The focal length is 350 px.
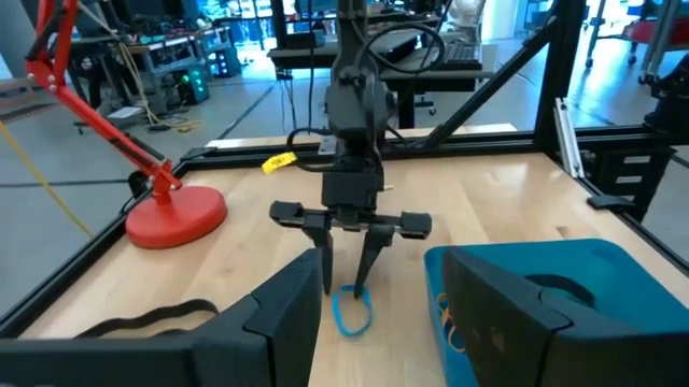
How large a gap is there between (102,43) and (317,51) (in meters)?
3.647

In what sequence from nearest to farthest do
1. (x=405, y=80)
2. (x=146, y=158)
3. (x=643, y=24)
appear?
(x=146, y=158) < (x=405, y=80) < (x=643, y=24)

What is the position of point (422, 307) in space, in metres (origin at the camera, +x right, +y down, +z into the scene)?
(0.078, 0.116, 0.364)

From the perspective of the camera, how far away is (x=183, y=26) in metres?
4.423

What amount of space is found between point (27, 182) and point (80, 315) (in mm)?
3231

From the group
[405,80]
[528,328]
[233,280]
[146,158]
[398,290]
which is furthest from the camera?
[405,80]

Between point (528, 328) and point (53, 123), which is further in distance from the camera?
point (53, 123)

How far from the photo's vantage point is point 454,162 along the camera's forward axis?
66.5cm

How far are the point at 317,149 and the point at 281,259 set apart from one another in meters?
0.342

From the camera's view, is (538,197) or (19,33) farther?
(19,33)

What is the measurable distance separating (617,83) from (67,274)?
193.97 inches

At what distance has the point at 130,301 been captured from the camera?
0.399 meters

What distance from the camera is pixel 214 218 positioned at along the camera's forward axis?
1.706 ft

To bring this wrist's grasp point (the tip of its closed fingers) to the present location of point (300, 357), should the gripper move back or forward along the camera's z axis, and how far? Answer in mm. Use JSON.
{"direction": "back", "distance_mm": 32}

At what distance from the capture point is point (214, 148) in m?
0.761

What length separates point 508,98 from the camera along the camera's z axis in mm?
3450

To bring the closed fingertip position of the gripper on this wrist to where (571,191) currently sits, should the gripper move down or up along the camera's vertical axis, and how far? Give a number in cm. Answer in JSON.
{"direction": "up", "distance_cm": 2.8}

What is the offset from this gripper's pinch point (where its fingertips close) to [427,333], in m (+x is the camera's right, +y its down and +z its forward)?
(0.068, 0.113, 0.226)

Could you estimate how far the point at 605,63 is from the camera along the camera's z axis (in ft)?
14.846

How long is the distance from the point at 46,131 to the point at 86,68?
85.9 cm

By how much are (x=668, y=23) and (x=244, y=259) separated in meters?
4.744

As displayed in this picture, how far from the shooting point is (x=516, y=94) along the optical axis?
3.589 m

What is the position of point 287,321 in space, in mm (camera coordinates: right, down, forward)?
(-12, 24, 68)

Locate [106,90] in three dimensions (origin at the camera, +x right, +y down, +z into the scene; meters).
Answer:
(-2.981, -1.317, 4.263)

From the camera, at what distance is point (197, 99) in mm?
4607

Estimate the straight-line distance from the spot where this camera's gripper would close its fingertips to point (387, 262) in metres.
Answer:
0.328

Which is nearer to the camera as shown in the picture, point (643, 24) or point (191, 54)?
point (643, 24)
